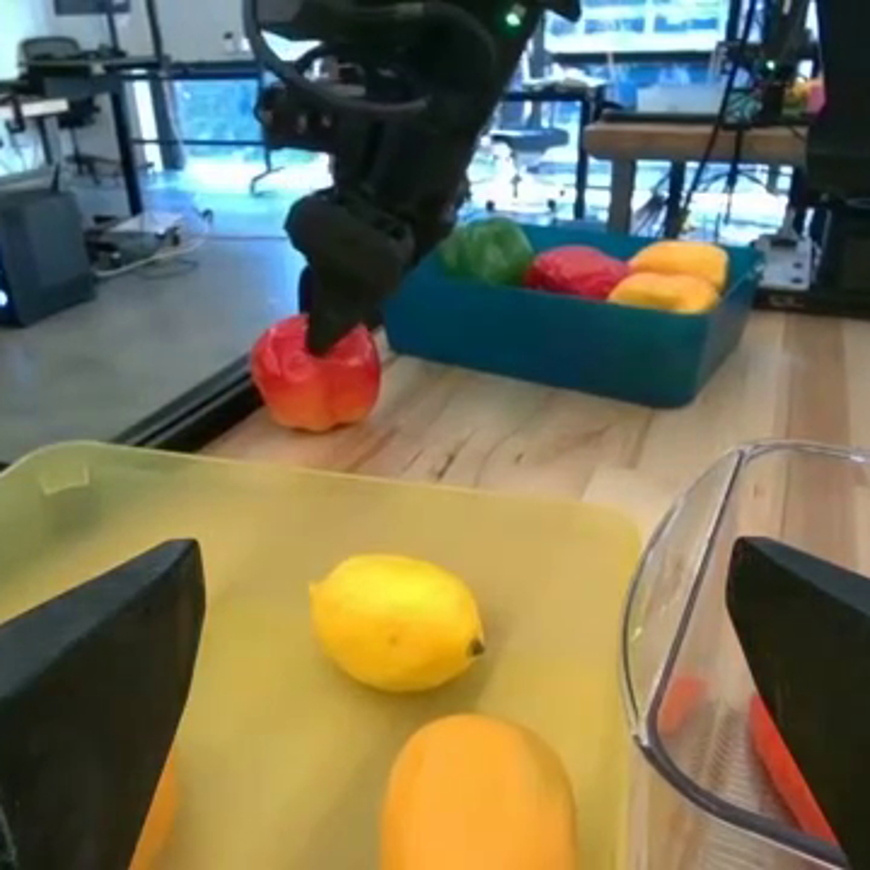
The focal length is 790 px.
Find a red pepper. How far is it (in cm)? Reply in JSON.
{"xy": [320, 390], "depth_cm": 46.4}
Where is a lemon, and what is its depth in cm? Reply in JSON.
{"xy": [395, 607], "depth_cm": 27.5}
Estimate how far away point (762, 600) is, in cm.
9.8
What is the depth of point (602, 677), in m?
0.30
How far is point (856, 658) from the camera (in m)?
0.08
